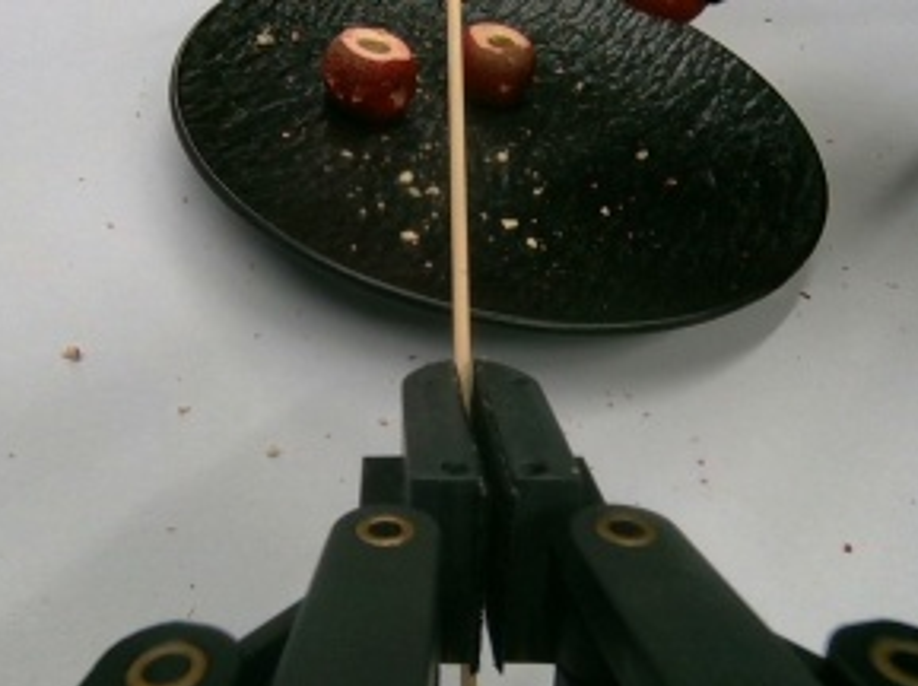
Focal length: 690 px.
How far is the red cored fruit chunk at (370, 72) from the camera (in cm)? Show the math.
Actual size ~ 3.1 cm
Endpoints: (327, 51), (415, 95)
Size in the image = sqrt((415 - 327)**2 + (95 - 51)**2) = 98 px
Depth = focal length * actual size / size in the image = 690 * 3.1 / 98 = 21.8 cm
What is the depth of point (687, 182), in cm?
22.3
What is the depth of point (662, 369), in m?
0.187
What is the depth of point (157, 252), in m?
0.192
